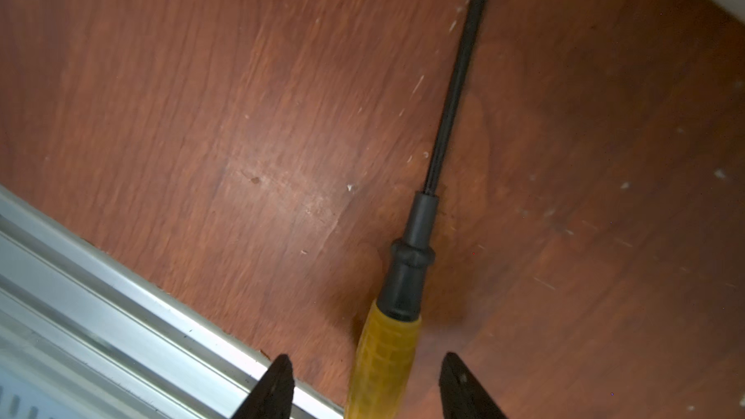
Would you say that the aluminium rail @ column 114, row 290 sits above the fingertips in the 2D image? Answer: Yes.
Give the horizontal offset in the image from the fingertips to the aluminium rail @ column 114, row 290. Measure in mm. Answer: Left by 119 millimetres.
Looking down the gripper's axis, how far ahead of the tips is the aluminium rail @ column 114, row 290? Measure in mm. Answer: 42 millimetres.
